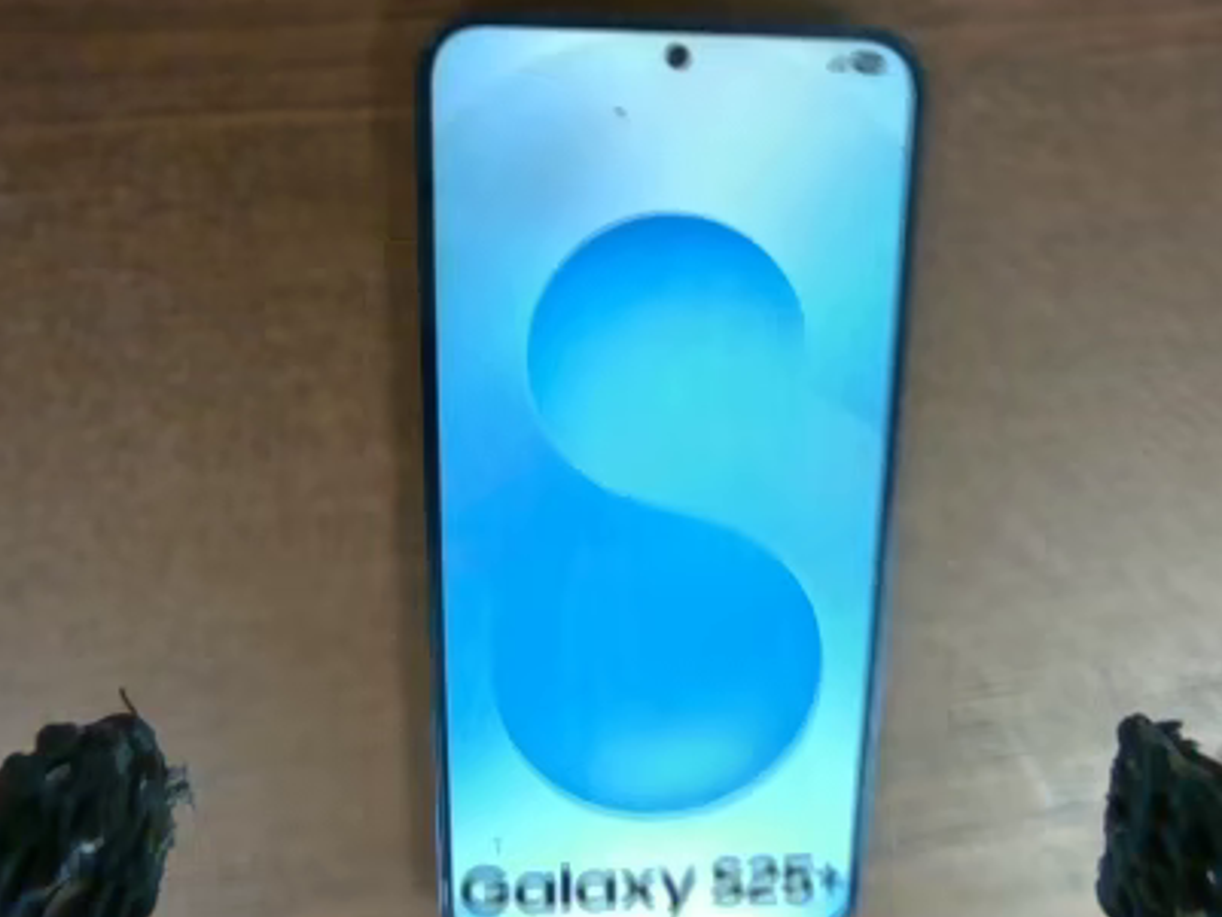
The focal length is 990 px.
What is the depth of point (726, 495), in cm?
16.4
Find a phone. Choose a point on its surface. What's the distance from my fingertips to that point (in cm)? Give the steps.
Where the fingertips would meet: pixel (648, 779), depth ≈ 9.5 cm
Phone: pixel (671, 162), depth ≈ 15.1 cm
Forward = object depth − fingertip depth = 15.1 − 9.5 = 5.6 cm
Right of the fingertips ≈ 0.3 cm
Down from the fingertips ≈ -7.4 cm
Distance = √(forward² + right² + down²) = √(5.6² + 0.3² + (-7.4)²) = 9.3 cm
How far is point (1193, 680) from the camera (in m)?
0.191
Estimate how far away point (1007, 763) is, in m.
0.190
